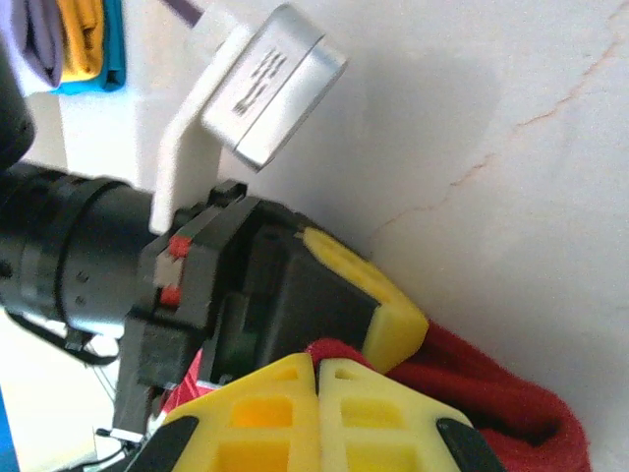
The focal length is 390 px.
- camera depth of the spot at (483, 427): 122 mm
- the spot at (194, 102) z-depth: 113 mm
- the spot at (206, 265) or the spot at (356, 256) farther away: the spot at (356, 256)
